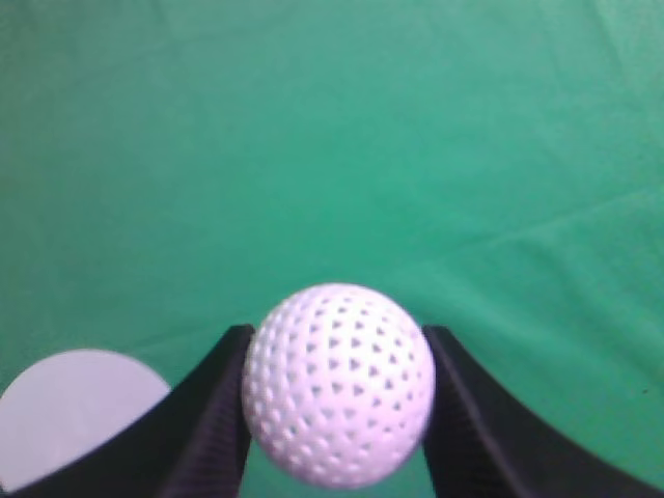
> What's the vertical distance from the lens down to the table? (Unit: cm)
29.0 centimetres
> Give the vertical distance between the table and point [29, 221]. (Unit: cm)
0.0 centimetres
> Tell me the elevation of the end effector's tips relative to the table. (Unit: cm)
17.2 centimetres
